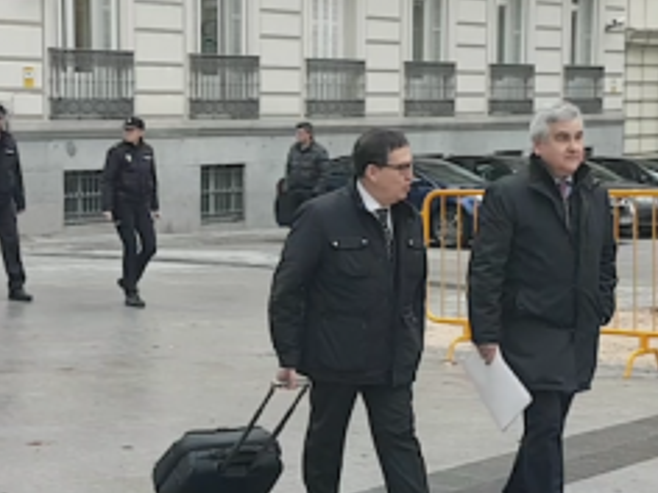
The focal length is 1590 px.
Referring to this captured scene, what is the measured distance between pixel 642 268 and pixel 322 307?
11.1 m

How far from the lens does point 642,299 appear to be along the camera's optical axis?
14238 millimetres

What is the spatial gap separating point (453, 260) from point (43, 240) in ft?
27.0

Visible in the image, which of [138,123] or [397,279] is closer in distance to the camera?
[397,279]

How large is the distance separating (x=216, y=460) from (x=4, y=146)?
27.2ft

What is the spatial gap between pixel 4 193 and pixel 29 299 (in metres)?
0.97

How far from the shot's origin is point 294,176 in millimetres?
18052

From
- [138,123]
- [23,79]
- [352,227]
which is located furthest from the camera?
[23,79]

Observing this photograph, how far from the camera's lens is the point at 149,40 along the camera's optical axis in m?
24.2

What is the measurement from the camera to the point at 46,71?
893 inches

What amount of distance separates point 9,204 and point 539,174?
28.4 feet

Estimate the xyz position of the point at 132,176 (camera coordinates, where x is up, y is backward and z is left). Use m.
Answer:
(0.62, -14.20, 1.74)

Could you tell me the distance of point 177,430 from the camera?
859cm

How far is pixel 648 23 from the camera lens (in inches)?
1459

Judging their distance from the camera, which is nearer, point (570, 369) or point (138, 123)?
point (570, 369)

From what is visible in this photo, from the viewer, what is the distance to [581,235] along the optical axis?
20.9ft

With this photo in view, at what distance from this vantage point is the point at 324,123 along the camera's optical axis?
27.4 meters

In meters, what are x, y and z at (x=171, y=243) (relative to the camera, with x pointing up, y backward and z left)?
(0.04, -22.80, 2.25)

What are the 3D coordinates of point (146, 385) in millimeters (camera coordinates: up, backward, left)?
(-872, -9960, 1139)

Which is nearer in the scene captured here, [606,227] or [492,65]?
[606,227]

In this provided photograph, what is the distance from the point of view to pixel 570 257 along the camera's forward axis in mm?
6354

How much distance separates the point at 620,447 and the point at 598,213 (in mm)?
2254

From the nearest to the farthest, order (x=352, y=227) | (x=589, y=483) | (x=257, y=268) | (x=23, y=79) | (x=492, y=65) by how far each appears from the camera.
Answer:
(x=352, y=227) → (x=589, y=483) → (x=257, y=268) → (x=23, y=79) → (x=492, y=65)
